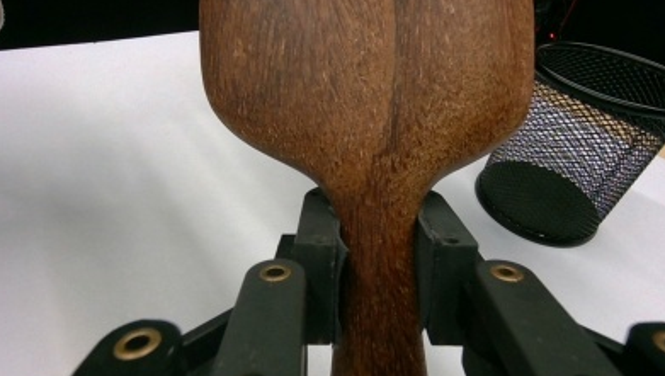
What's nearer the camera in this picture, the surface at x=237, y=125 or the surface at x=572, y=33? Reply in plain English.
The closer one is the surface at x=237, y=125.
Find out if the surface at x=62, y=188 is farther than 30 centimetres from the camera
no
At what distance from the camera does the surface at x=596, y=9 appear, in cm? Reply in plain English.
150.3 centimetres or so.
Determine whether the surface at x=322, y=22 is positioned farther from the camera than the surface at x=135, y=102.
no
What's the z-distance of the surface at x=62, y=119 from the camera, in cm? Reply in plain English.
Maybe 27.4 centimetres.
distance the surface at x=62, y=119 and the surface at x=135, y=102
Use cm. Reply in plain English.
Approximately 5.1 centimetres.
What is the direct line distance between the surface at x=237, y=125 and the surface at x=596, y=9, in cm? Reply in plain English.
I'd say 193.9 centimetres.
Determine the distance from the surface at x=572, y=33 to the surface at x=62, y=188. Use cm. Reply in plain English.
About 196.4 centimetres apart.
